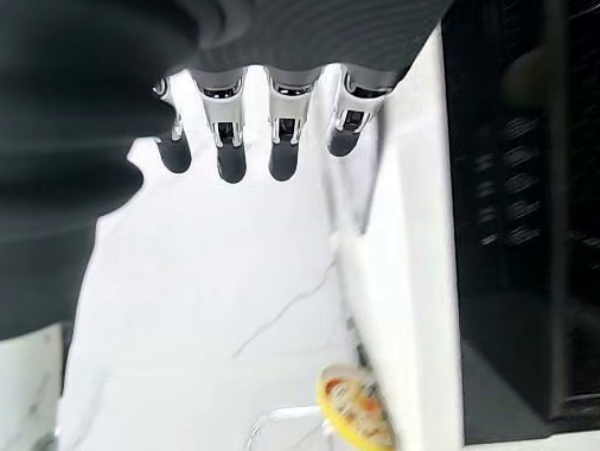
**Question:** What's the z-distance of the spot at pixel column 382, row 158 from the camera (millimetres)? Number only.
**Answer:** 356

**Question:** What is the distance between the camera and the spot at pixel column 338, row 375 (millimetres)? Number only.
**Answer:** 672

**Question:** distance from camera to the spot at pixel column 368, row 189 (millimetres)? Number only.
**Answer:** 438

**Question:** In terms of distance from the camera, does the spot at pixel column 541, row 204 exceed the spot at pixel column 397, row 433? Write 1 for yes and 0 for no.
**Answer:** 0

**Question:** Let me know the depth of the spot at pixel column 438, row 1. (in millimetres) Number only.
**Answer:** 79

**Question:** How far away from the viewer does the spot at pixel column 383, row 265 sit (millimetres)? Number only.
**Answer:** 427

